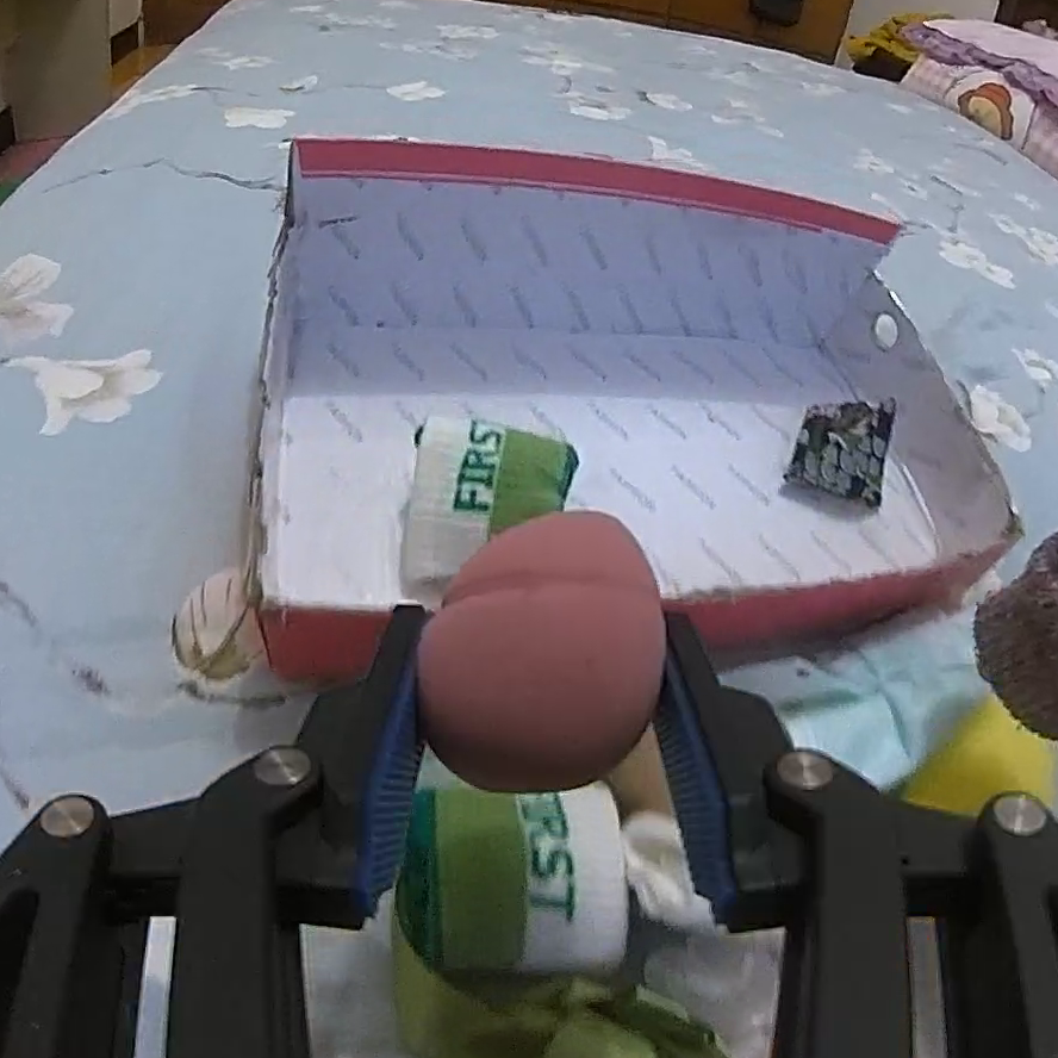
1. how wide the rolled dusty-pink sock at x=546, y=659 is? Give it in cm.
3.6
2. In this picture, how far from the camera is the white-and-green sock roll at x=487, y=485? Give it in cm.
22.7
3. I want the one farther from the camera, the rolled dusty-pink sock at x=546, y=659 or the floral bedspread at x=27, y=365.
floral bedspread
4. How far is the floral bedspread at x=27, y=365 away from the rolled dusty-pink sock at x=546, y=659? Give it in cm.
29.1
